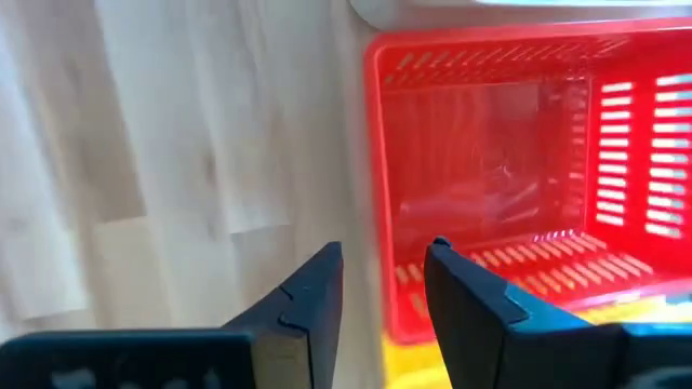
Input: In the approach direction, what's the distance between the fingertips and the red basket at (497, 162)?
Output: Around 0.123 meters forward.
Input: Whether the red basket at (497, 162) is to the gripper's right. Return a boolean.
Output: True
